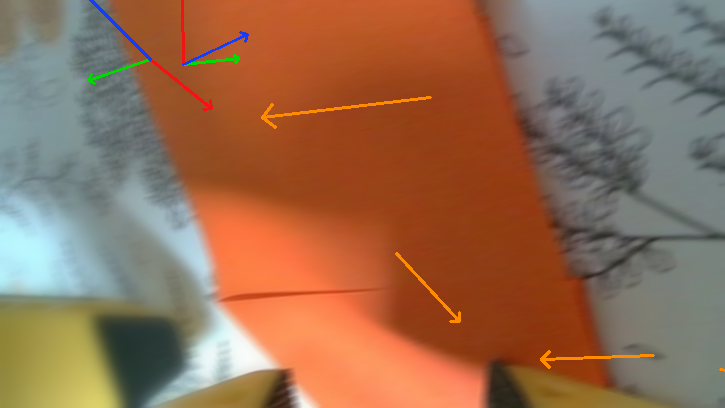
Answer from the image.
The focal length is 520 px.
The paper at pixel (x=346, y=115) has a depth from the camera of 9.9 cm.
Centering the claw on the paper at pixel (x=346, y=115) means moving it 0.9 cm left and 4.3 cm up.
